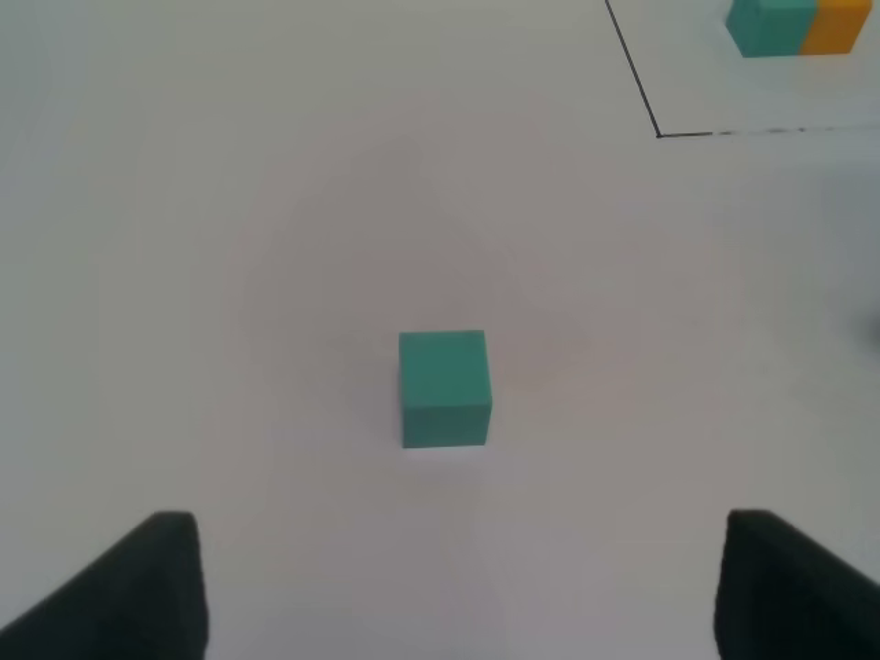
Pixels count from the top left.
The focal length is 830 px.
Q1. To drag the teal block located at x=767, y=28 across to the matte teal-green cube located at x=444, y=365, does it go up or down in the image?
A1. down

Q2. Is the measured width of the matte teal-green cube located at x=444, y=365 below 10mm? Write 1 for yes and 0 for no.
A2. 0

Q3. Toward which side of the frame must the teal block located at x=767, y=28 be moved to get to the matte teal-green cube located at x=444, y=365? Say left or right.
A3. left

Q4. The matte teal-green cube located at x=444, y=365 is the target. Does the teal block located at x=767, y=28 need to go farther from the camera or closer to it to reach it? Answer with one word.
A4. closer

